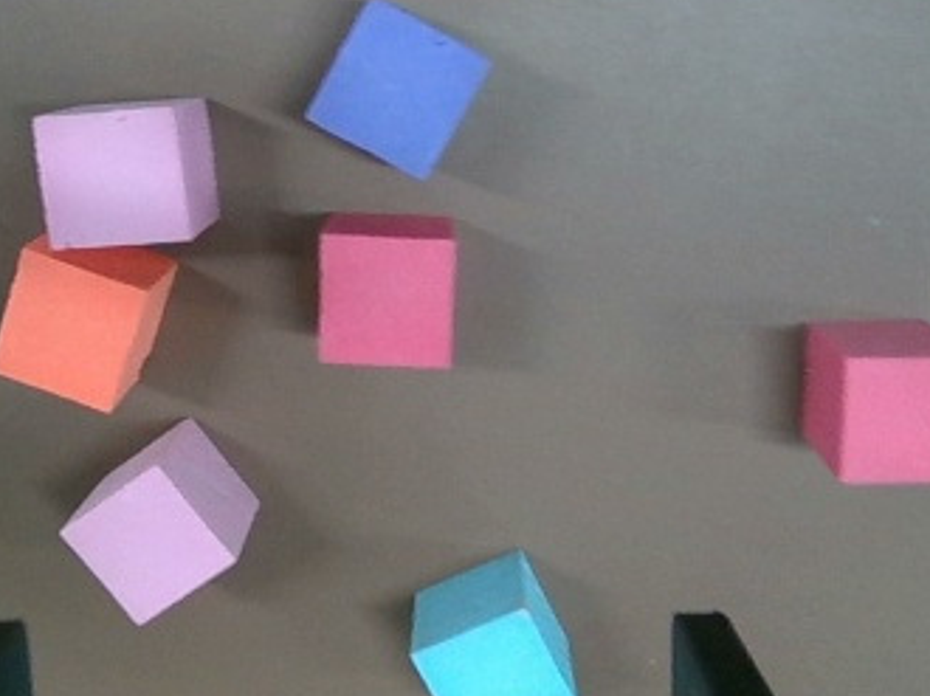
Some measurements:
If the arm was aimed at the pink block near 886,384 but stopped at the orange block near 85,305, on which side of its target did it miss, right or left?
Left.
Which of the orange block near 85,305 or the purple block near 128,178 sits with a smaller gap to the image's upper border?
The purple block.
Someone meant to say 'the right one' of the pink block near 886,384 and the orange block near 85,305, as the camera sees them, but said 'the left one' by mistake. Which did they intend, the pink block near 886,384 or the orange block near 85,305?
The pink block.
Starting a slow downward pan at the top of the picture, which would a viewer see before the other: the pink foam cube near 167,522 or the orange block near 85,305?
The orange block.
